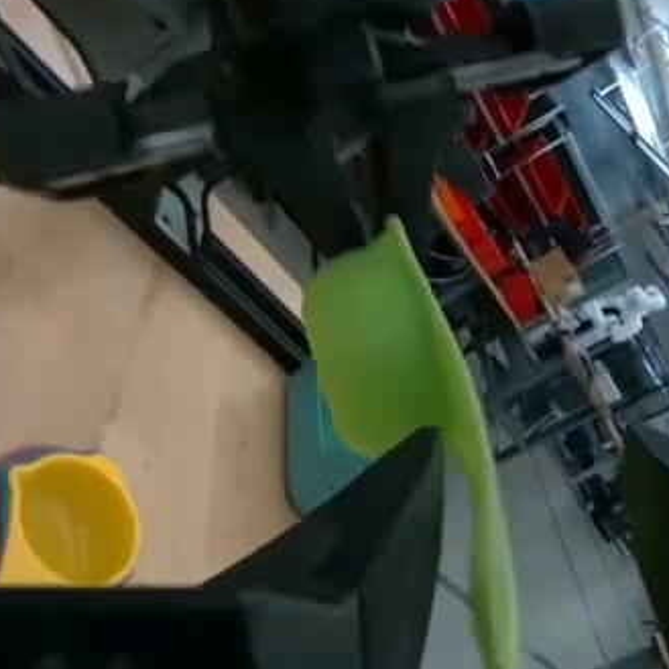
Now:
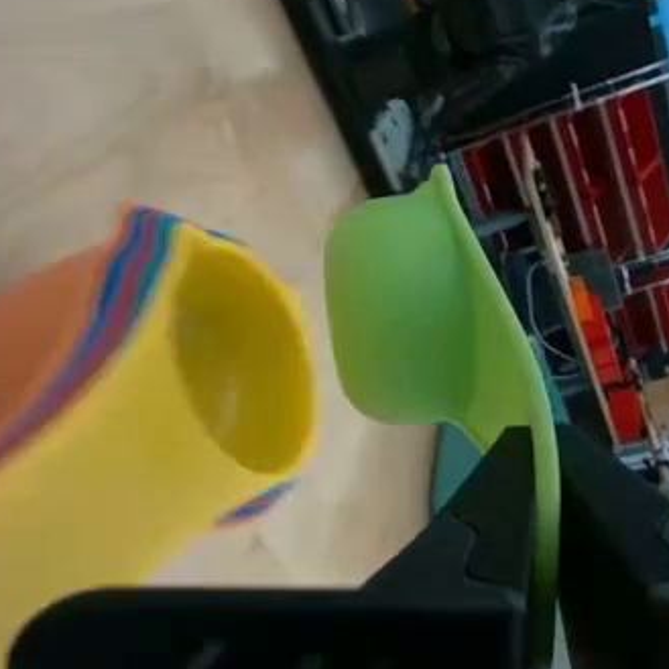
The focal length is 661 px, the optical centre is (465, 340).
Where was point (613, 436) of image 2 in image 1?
[512, 319]
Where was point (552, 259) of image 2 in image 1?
hidden
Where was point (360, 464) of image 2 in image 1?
[215, 494]
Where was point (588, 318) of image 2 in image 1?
[460, 218]
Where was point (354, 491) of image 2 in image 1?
[214, 516]
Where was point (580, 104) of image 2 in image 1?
hidden
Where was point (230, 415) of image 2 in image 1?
[82, 546]
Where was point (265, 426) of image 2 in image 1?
[105, 544]
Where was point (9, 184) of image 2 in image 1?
out of view
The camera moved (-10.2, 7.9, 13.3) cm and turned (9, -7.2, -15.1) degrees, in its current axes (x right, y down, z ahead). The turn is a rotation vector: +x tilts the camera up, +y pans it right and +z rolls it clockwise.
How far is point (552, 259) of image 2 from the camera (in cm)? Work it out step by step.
Same point in image 1: hidden, so can't triangulate
Depth ≈ 302.0 cm
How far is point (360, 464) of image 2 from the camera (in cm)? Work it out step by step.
Same point in image 1: (215, 494)
Lens distortion: small
Corrected for the turn = (215, 494) rotated by (-9, 7.2, 15.1) degrees = (253, 537)
Shift in x = 253 − 360 = -107 px
Pixels from centre = 253 − 465 = -212 px
Depth = (focal length × move right − pixels from centre × move ahead) ÷ shift = (661 × (-10.2) − (-212) × 13.3) ÷ (-107) = (-6742.2 − (-2819.6)) ÷ (-107) = -3922.6 ÷ (-107) = 36.7 cm
